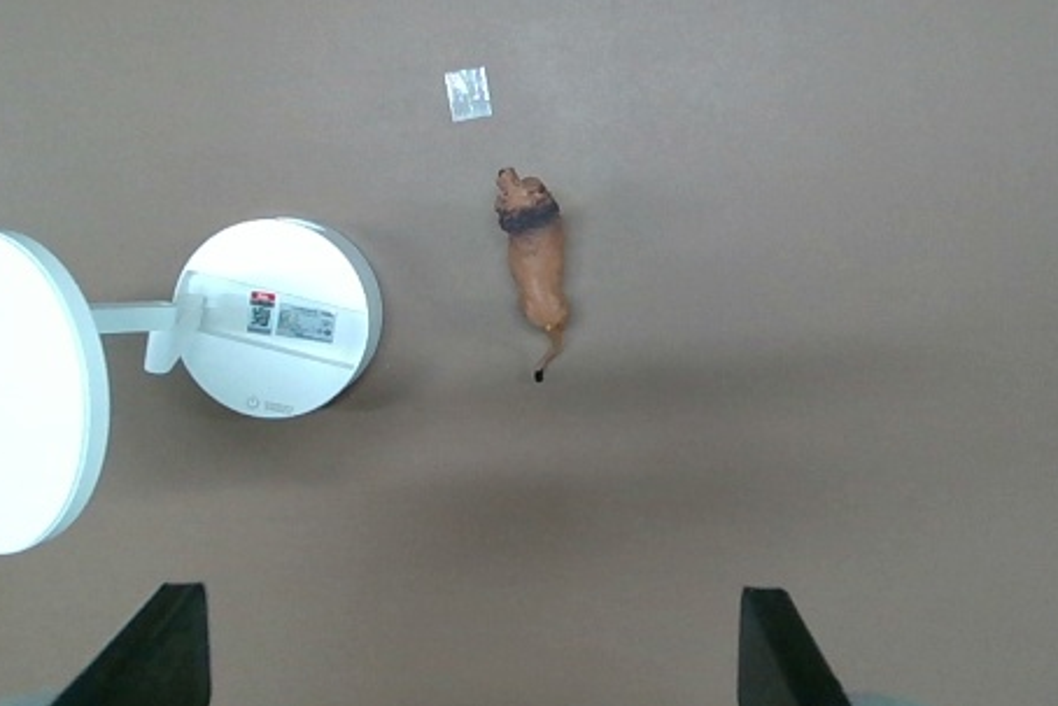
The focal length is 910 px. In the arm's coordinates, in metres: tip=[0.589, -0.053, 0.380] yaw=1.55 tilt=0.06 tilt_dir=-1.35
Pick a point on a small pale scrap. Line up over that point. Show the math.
Small pale scrap: at (467, 87)
Spot straight below the gripper: (553, 310)
Error right in the image ≈ -0.051 m
Error up in the image ≈ 0.131 m
Image right, in the arm's axes = (cos(yaw), sin(yaw)) = (cos(1.55), sin(1.55)) = (0.021, 1.000)
Image up, in the arm's axes = (-sin(yaw), cos(yaw)) = (-1.000, 0.021)
Move = error right × image right + error up × image up = -0.051 × (0.021, 1.000) + 0.131 × (-1.000, 0.021) = (-0.132, -0.048) m
Target = tip + move = (0.589, -0.053) + (-0.132, -0.048) = (0.457, -0.101) m
Distance to move = √((-0.132)² + (-0.048)²) = 0.140 m
Already lined up (within 0.02 m)? 0.140 ≥ 0.02, so no
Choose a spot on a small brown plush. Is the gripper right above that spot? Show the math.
Small brown plush: at (530, 215)
Spot straight below the gripper: (553, 310)
Error right in the image ≈ -0.009 m
Error up in the image ≈ 0.056 m
Image right, in the arm's axes = (cos(yaw), sin(yaw)) = (cos(1.55), sin(1.55)) = (0.021, 1.000)
Image up, in the arm's axes = (-sin(yaw), cos(yaw)) = (-1.000, 0.021)
Move = error right × image right + error up × image up = -0.009 × (0.021, 1.000) + 0.056 × (-1.000, 0.021) = (-0.056, -0.008) m
Target = tip + move = (0.589, -0.053) + (-0.056, -0.008) = (0.533, -0.061) m
Distance to move = √((-0.056)² + (-0.008)²) = 0.057 m
Lined up (within 0.02 m)? 0.057 ≥ 0.02, so no
